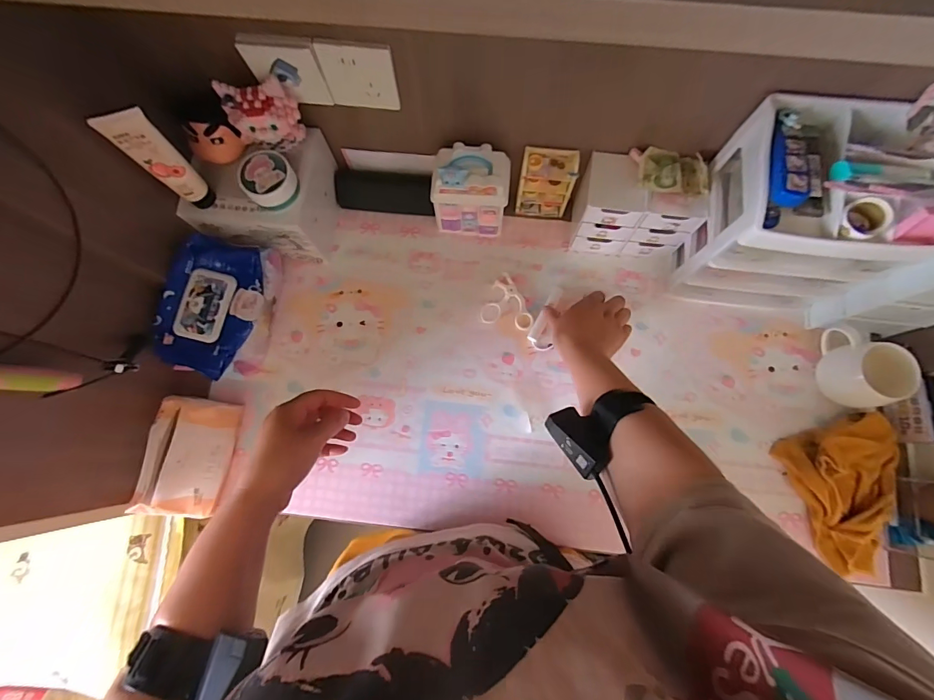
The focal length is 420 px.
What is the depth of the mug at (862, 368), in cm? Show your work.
Edges: (815, 368), (920, 368)
Real span ≈ 15.2 cm
Span in the image = 920 − 815 = 105 px
Distance from the camera = focal length × real span / span in the image = 420 × 15.2 / 105 = 60.8 cm
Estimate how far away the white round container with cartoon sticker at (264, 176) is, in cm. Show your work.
Edges: (237, 178), (298, 179)
Real span ≈ 8.1 cm
Span in the image = √((298 − 237)² + (179 − 178)²) = 61 px
Distance from the camera = focal length × real span / span in the image = 420 × 8.1 / 61 = 55.8 cm
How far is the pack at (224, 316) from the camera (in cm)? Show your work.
Edges: (245, 246), (212, 381)
Real span ≈ 20.3 cm
Span in the image = √((245 − 212)² + (381 − 246)²) = 139 px
Distance from the camera = focal length × real span / span in the image = 420 × 20.3 / 139 = 61.3 cm
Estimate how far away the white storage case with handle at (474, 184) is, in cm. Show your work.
Edges: (470, 146), (470, 235)
Real span ≈ 13.4 cm
Span in the image = 235 − 146 = 89 px
Distance from the camera = focal length × real span / span in the image = 420 × 13.4 / 89 = 63.2 cm
